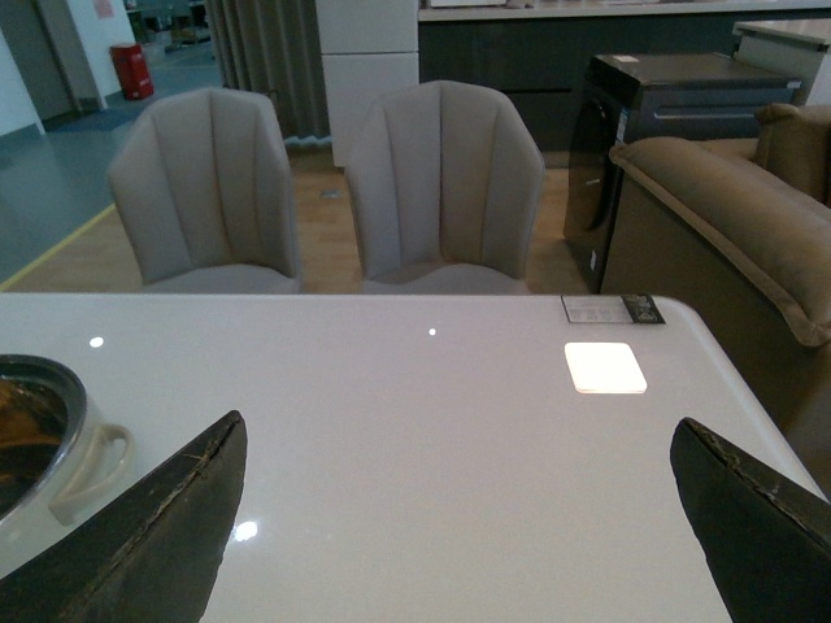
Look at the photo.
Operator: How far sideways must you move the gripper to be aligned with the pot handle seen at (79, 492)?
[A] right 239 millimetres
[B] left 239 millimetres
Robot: [B]
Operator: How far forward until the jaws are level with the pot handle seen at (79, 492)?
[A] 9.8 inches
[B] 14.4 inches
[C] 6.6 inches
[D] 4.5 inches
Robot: [C]
